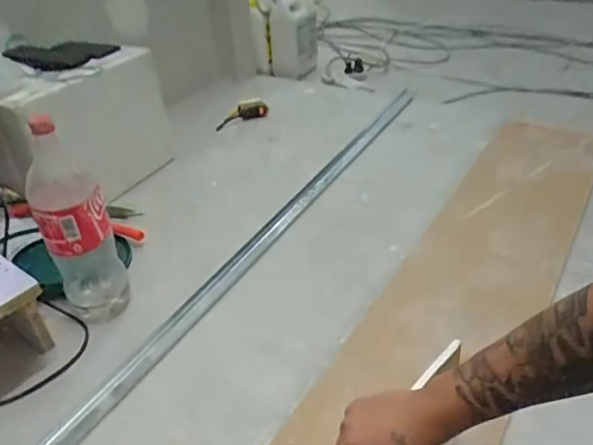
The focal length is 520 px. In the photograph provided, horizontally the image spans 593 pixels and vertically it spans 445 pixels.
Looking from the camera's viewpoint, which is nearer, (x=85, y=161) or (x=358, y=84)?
(x=85, y=161)

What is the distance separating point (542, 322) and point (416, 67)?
1.777 m

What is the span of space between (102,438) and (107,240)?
0.310 meters

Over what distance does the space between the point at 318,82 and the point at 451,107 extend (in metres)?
0.544

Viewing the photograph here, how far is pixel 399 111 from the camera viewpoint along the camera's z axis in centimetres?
136.0

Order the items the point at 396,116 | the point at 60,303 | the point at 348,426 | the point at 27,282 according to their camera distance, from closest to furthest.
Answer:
the point at 348,426, the point at 27,282, the point at 60,303, the point at 396,116

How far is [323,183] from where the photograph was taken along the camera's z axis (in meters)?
1.228

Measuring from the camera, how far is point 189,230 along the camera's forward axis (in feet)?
3.988

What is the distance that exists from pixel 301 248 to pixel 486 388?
61.0 centimetres

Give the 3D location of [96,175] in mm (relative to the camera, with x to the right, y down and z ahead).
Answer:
(-428, -101, 1125)

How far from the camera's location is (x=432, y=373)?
22.55 inches

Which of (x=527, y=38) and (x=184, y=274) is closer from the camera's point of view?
(x=184, y=274)

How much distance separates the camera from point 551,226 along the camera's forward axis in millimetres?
1222

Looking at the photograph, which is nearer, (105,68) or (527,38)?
(105,68)

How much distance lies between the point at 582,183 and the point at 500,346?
94.4 centimetres

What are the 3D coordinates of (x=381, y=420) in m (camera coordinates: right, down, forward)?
(0.079, 0.185, 0.490)

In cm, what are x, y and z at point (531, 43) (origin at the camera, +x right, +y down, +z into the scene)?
(91.7, -69.9, 204.7)

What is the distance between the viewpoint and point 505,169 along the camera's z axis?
3.890 feet

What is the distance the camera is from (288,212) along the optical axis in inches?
43.04

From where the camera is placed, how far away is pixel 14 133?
40.07 inches

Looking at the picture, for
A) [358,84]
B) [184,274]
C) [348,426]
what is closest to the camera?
[348,426]

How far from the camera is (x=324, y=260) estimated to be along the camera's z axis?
1030 mm

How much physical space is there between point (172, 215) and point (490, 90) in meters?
1.107
